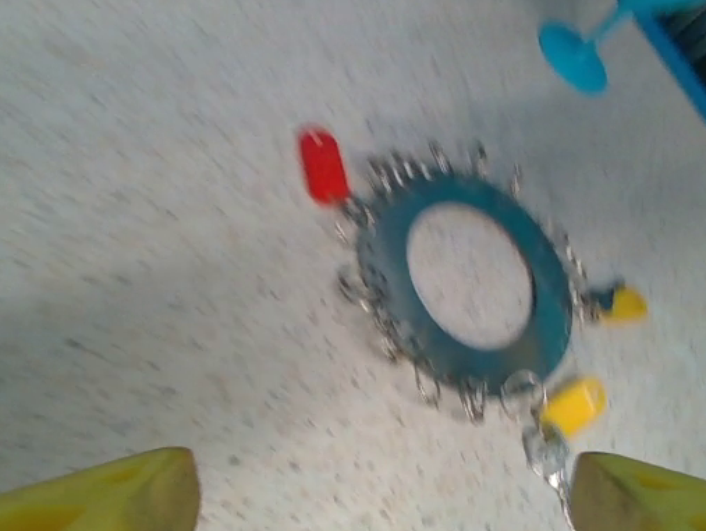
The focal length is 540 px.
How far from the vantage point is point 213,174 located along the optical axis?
0.854 ft

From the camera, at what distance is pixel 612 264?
14.19 inches

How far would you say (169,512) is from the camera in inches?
3.32

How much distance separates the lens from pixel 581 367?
0.308 metres

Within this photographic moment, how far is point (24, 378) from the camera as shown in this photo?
0.632 ft

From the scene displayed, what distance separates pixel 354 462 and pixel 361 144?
172 mm

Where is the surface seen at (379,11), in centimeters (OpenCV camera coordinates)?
(1.8, -17.1, 36.8)

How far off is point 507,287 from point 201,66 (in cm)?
20.5

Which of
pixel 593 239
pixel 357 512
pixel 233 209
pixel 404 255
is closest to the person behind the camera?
pixel 357 512

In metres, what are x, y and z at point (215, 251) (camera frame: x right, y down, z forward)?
(-0.061, -0.006, 0.244)

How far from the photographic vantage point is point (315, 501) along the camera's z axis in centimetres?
21.5

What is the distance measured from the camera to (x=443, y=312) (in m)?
0.283

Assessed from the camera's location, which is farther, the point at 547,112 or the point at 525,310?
the point at 547,112

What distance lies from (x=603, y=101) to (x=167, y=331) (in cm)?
40.1

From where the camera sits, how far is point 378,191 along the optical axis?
29.9cm

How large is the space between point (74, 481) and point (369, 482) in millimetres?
168

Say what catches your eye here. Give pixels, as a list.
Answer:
- keyring (481, 282)
